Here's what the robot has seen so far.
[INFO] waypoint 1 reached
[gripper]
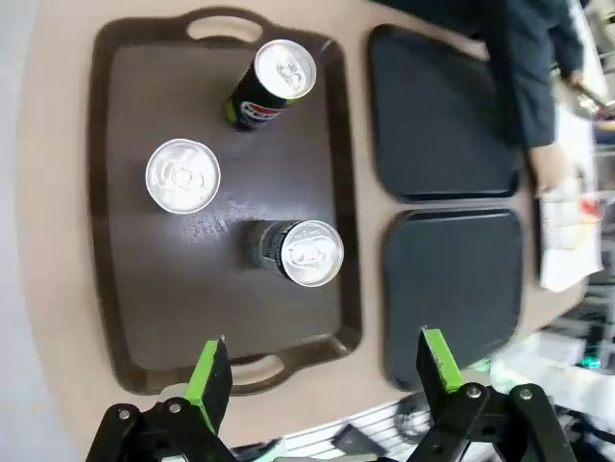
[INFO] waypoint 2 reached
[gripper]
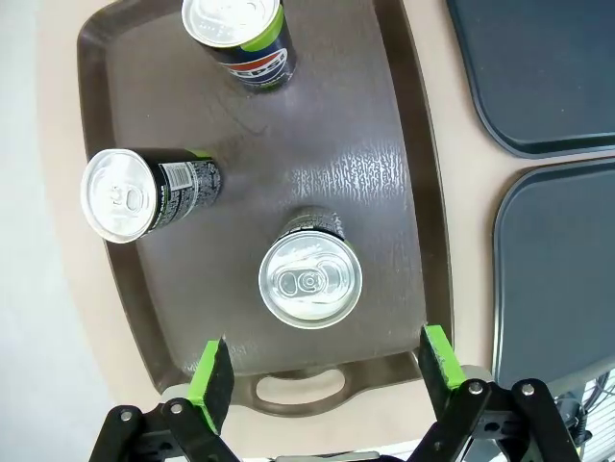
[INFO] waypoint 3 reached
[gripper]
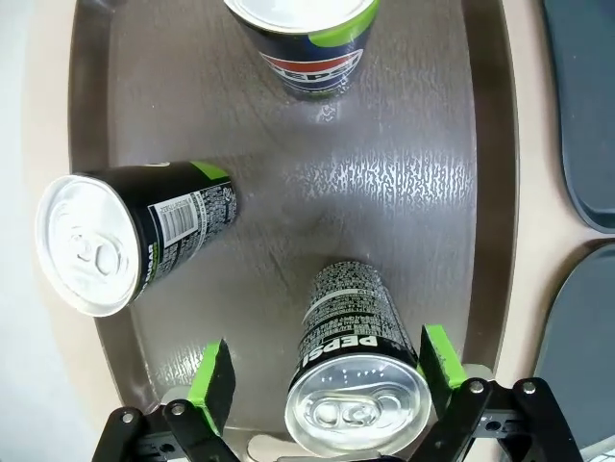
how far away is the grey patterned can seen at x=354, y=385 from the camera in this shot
In this image, the depth of the grey patterned can seen at x=354, y=385 is roughly 105 mm.
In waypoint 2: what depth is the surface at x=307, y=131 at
Relative to the camera, the surface at x=307, y=131 sits at a depth of 270 mm.
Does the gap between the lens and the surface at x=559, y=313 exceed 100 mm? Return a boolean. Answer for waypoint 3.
True
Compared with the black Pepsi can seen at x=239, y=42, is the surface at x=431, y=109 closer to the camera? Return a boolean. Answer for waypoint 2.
False
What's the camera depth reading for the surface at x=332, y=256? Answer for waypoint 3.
The surface at x=332, y=256 appears at a camera distance of 220 mm.
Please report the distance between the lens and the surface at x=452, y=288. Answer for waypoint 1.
In camera coordinates, the surface at x=452, y=288 has a depth of 505 mm.
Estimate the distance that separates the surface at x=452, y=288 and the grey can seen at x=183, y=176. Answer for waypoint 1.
Measured in 3D, the distance from the surface at x=452, y=288 to the grey can seen at x=183, y=176 is 433 mm.
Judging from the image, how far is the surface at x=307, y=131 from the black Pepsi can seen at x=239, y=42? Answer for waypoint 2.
The segment joining the surface at x=307, y=131 and the black Pepsi can seen at x=239, y=42 has a length of 125 mm.
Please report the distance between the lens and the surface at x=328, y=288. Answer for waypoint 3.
Seen from the camera, the surface at x=328, y=288 lies at a depth of 178 mm.
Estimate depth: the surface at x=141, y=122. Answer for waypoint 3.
The scene depth at the surface at x=141, y=122 is 209 mm.
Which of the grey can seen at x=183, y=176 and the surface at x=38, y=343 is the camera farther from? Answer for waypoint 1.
Between the grey can seen at x=183, y=176 and the surface at x=38, y=343, the more distant from the lens is the surface at x=38, y=343.
